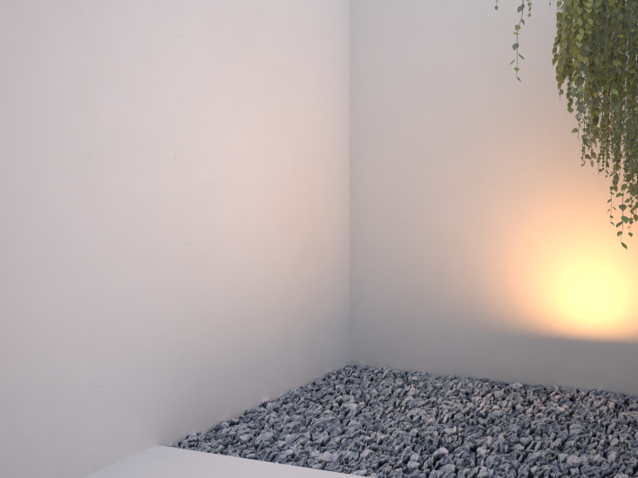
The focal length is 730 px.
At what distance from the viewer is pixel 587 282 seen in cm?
379

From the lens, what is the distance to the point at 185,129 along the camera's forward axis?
3.53 meters

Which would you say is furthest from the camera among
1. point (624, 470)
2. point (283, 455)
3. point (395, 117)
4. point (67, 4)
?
point (395, 117)

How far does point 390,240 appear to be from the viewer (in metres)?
4.46

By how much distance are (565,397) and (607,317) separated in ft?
1.61

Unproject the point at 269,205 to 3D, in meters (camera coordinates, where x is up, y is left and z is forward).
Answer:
(0.16, 0.23, 4.00)

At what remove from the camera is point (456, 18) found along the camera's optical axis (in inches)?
162

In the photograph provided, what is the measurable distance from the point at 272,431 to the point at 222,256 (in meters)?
0.85

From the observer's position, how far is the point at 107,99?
321cm

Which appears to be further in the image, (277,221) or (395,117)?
(395,117)

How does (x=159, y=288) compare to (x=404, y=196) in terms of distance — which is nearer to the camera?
(x=159, y=288)

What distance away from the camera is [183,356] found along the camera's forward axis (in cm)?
358

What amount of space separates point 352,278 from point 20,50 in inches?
87.6

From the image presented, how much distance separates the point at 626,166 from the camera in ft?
10.0

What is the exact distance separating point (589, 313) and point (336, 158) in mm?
1725

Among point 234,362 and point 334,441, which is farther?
point 234,362

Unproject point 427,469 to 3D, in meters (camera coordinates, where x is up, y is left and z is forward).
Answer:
(-0.95, -0.44, 3.01)

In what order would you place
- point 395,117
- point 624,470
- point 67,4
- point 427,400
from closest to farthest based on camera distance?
point 624,470 → point 67,4 → point 427,400 → point 395,117

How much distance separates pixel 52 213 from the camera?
10.0 feet

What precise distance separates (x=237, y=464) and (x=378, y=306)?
160cm

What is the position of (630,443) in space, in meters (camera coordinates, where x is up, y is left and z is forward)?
(-0.92, -1.35, 3.01)

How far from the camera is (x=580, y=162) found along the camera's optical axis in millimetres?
3759

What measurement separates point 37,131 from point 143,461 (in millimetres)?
1331
